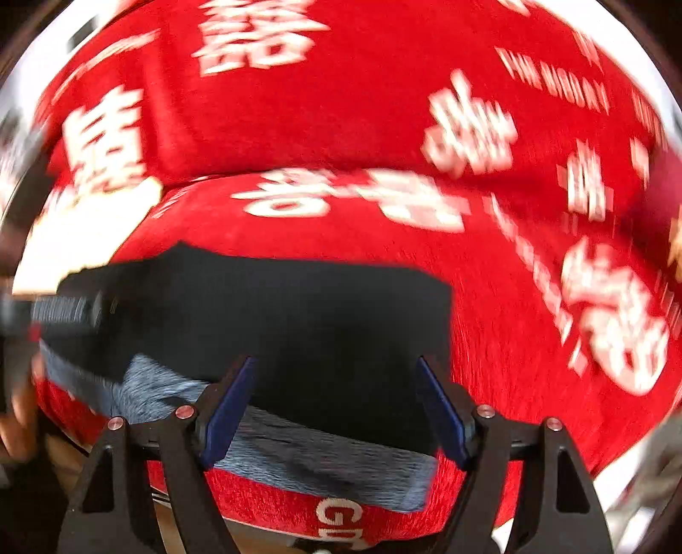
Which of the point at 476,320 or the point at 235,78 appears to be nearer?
the point at 476,320

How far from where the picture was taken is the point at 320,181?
0.421m

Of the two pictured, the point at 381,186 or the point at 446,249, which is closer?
the point at 446,249

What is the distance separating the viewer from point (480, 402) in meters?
0.173

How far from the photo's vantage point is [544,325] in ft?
0.714

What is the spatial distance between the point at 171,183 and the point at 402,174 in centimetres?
49.8

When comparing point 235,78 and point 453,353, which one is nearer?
point 453,353

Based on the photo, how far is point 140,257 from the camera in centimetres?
30.0

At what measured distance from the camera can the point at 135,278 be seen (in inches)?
9.20

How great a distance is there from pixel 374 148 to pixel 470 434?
453 millimetres

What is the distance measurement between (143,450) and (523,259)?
412 mm

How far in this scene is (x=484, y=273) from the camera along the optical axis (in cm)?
26.6

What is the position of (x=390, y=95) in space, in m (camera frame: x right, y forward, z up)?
(0.093, 0.339, 0.322)

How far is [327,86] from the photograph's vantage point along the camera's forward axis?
340 millimetres

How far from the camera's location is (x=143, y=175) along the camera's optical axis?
466 mm

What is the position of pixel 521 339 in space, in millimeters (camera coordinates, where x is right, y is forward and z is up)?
(185, 207, -49)

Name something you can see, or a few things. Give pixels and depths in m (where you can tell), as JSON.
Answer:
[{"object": "seat cushion", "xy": [533, 341], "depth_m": 0.206}, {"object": "pants", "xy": [299, 324]}]

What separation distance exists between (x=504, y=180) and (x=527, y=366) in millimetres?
378
